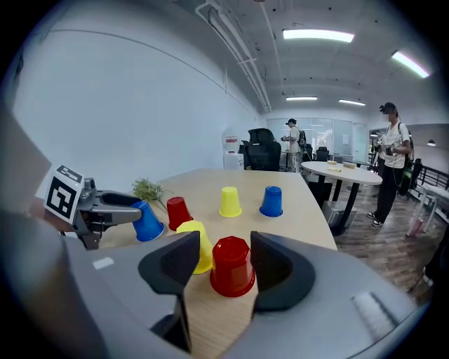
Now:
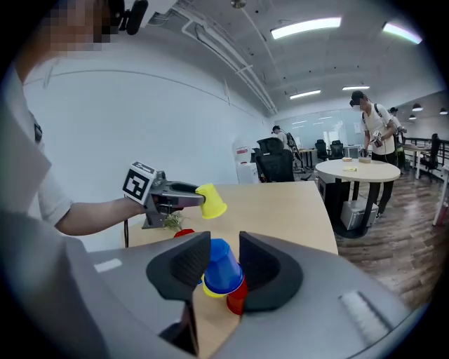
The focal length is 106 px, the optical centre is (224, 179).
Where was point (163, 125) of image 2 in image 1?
[155, 99]
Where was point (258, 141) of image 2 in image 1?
[249, 131]
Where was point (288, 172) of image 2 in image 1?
[275, 167]
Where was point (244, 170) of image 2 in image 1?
[231, 159]
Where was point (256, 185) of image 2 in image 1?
[242, 171]
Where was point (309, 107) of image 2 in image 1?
[302, 112]
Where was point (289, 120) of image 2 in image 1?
[281, 120]
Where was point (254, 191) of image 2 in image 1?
[240, 175]
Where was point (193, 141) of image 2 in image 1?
[184, 120]
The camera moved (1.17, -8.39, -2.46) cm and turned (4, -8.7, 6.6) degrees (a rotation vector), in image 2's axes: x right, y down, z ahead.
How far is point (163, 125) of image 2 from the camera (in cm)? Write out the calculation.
Match in image 1: (155, 99)
Lens distortion: too large to triangulate
Estimated depth ≈ 90.3 cm
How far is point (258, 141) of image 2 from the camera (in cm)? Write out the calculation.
Match in image 1: (249, 131)
Lens distortion: small
Without the rotation = (249, 131) rotated by (-4, 8.7, -6.6) degrees = (260, 134)
Parallax in y = 134 - 141 = -7 px, too small to triangulate
Estimated depth ≈ 119.3 cm
